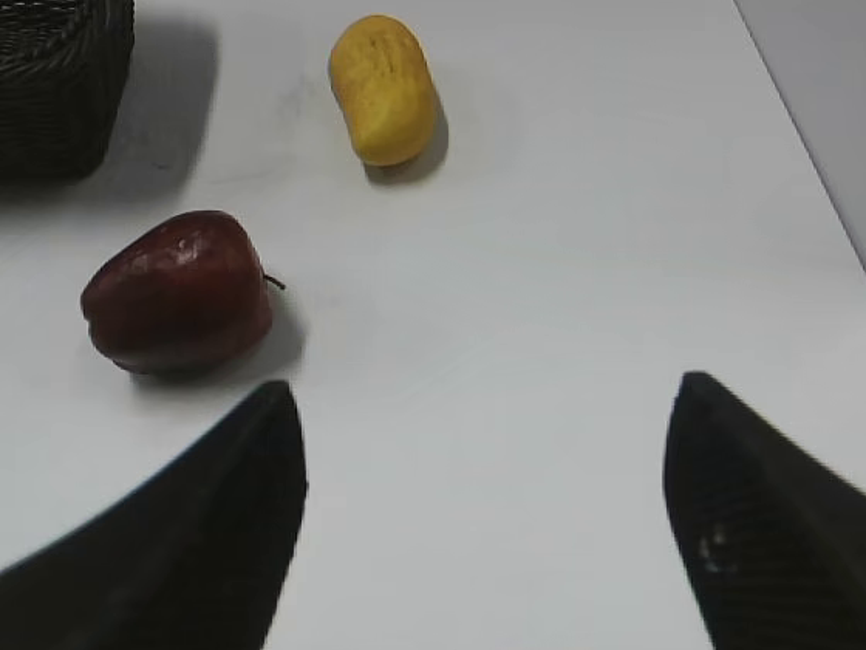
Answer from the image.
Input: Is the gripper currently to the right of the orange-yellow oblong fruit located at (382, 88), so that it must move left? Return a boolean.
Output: True
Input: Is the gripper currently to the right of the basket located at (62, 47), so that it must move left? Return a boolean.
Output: True
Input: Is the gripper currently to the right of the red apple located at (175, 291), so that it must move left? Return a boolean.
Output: True
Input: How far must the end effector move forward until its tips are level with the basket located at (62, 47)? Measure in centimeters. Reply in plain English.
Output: In the pointing direction, the distance still to close between the jaws and the basket located at (62, 47) is 29.3cm.
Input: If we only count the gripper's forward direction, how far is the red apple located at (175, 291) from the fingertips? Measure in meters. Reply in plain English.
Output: The remaining forward travel before the fingers are even with the red apple located at (175, 291) is 0.208m.
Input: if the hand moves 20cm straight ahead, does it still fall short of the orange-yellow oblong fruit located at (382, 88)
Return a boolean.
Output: True
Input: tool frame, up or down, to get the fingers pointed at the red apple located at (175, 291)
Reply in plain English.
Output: For pointing at the red apple located at (175, 291), the required vertical shift in the gripper's frame is down.
